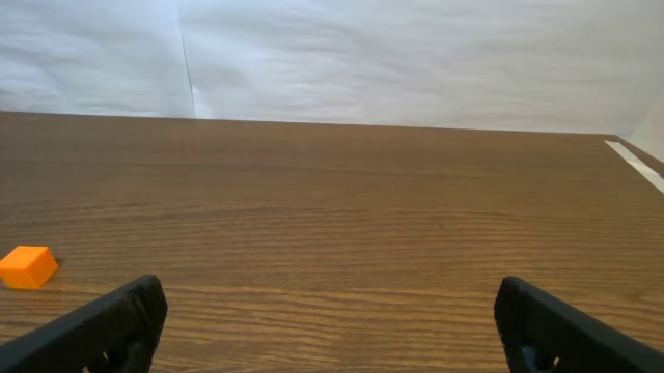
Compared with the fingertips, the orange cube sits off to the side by 0.263 m left.
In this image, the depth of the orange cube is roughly 0.282 m.
